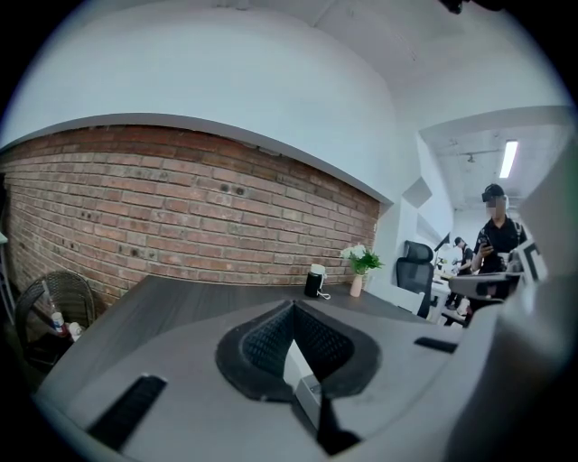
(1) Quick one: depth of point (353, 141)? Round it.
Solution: I'd say 68 cm.
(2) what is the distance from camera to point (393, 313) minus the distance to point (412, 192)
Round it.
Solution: Just about -33 cm.
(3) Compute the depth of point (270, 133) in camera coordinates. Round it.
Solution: Around 49 cm.
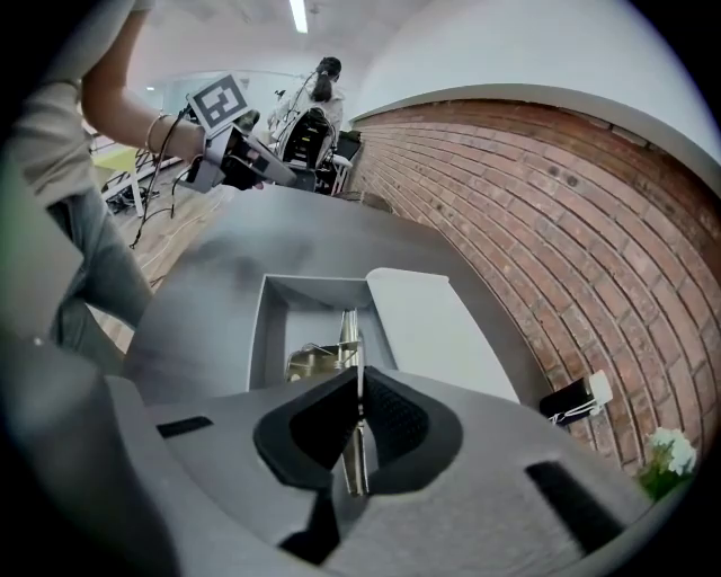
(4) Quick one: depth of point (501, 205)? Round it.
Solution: I'd say 48 cm.
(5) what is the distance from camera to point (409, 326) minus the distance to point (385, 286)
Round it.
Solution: Just about -3 cm.
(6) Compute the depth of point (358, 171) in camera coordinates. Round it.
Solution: Around 209 cm.
